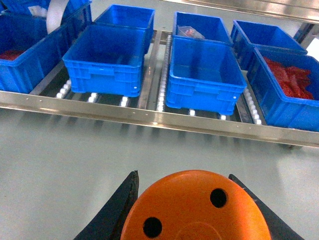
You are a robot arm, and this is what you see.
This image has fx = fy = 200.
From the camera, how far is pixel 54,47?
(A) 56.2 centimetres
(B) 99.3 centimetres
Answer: B
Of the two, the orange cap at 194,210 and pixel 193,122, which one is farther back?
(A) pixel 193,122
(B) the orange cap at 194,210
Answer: A
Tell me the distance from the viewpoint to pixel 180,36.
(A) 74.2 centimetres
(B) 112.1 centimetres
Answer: B
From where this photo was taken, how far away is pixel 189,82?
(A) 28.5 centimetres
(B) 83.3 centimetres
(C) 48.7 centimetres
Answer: B
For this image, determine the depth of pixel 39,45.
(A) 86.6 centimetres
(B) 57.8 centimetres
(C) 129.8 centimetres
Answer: A
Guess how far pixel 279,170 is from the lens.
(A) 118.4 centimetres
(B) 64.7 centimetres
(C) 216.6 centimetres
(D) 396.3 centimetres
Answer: A
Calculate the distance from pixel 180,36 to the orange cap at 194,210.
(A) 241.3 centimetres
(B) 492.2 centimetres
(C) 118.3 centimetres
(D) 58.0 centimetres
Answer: C
